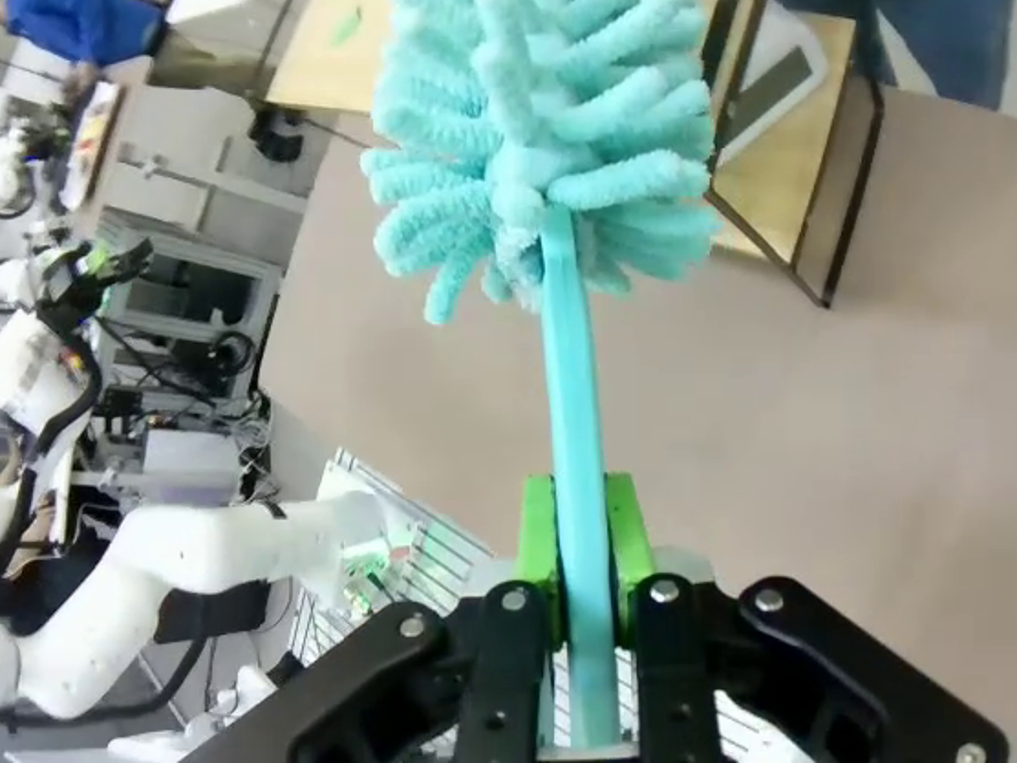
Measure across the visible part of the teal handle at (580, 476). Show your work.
Real span: about 1.0 cm
Endpoints: (554, 478), (603, 475)
Span in the image = sqrt((603 - 554)^2 + (478 - 475)^2) = 49 px
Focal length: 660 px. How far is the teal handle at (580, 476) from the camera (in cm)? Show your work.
Distance from the camera = focal length * real span / span in the image = 660 * 1.0 / 49 = 13.5 cm
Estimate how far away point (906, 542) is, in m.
0.497
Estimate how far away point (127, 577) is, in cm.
66.3
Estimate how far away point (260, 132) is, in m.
2.657
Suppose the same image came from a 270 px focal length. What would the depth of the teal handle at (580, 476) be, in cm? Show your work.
Distance from the camera = focal length * real span / span in the image = 270 * 1.0 / 49 = 5.5 cm
